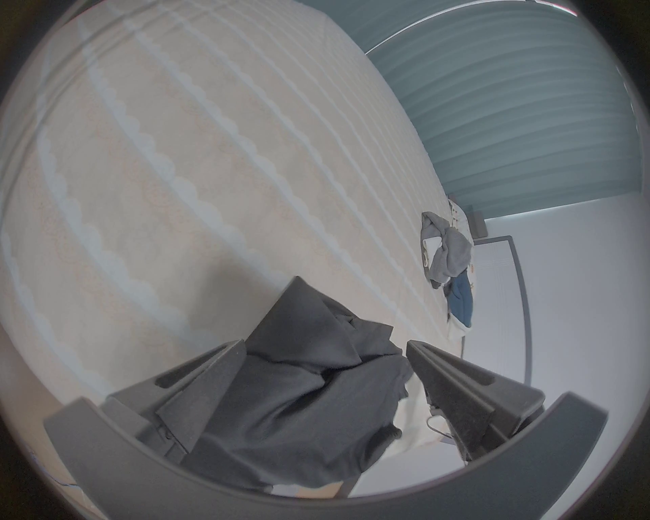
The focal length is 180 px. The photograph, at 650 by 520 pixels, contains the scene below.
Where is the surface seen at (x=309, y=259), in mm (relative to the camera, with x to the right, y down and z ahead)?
(-15, -1, 189)

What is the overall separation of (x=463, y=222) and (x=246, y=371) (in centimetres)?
138.4

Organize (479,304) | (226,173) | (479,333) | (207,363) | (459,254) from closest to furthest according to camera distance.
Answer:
1. (207,363)
2. (226,173)
3. (459,254)
4. (479,333)
5. (479,304)

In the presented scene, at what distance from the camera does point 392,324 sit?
0.292m

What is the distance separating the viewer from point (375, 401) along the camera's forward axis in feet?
0.690

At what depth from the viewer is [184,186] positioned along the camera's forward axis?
11.2cm

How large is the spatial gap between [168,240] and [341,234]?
188 millimetres

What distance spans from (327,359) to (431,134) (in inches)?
62.49

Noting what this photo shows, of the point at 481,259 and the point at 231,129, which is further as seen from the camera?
the point at 481,259

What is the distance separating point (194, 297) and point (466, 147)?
1.702 metres

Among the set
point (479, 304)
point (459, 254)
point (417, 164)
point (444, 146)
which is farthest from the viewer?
point (444, 146)

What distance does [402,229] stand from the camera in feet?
1.212

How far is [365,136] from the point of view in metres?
0.323

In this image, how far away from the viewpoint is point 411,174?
1.686 feet

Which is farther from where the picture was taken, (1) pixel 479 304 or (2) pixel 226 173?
(1) pixel 479 304

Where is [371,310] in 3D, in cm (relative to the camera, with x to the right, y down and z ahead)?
(7.1, 7.5, 25.2)

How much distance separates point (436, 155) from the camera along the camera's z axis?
113.1 centimetres

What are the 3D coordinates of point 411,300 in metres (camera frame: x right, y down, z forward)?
(0.192, 0.087, 0.358)

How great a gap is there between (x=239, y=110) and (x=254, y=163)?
7.2 cm

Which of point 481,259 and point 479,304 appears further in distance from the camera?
point 481,259

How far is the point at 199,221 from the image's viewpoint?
0.393ft

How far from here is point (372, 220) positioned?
0.286 m

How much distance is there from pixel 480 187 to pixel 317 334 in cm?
183.4
